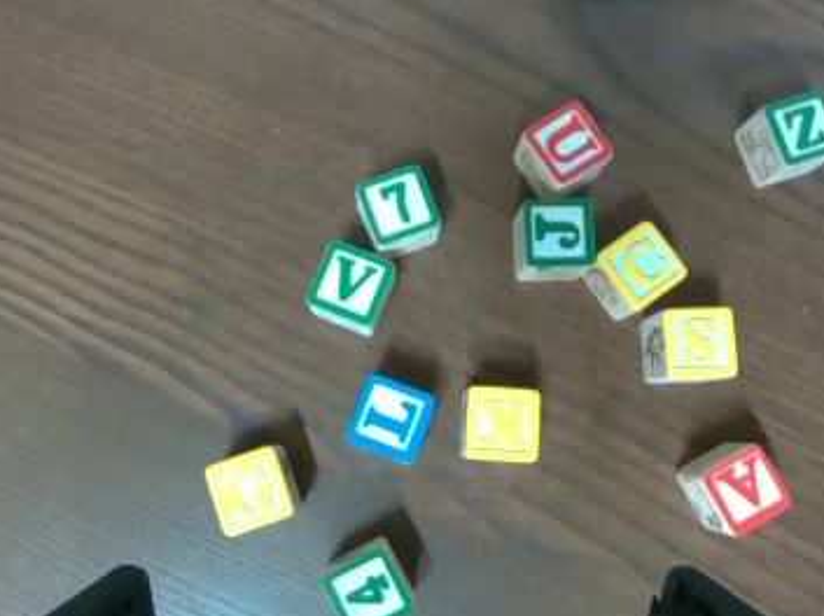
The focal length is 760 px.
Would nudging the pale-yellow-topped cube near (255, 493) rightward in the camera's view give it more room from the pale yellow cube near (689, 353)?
no
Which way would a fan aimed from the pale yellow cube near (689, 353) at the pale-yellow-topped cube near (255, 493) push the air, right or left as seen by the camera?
left
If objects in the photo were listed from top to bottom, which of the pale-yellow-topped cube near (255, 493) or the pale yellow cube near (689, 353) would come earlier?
the pale yellow cube
